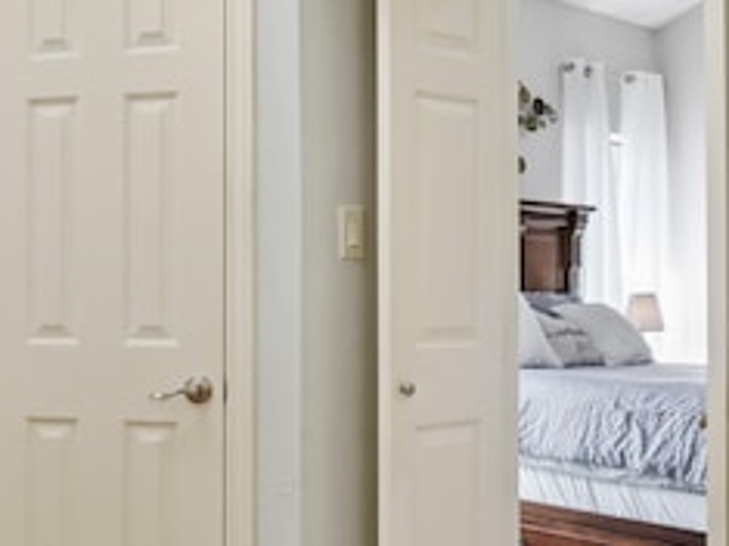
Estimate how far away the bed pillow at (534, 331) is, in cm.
466.4
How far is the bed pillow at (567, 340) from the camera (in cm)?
480.5
